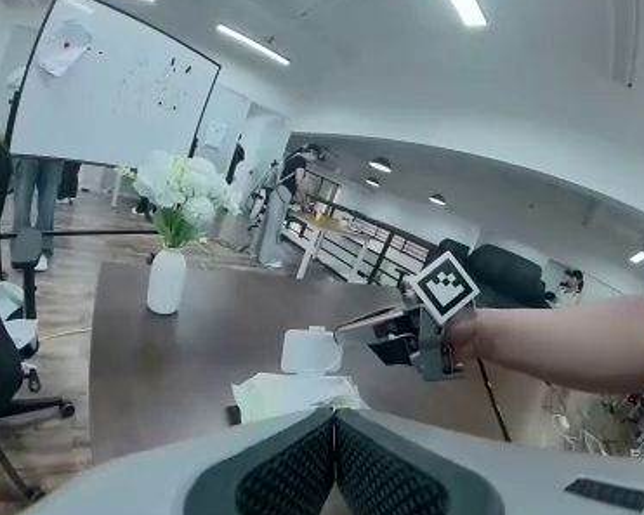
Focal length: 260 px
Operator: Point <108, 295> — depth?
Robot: About 0.42 meters.
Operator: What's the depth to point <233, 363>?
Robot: About 0.40 meters.
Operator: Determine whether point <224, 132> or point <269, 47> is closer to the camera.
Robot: Point <269, 47>.
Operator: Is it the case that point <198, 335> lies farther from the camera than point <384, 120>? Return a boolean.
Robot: False
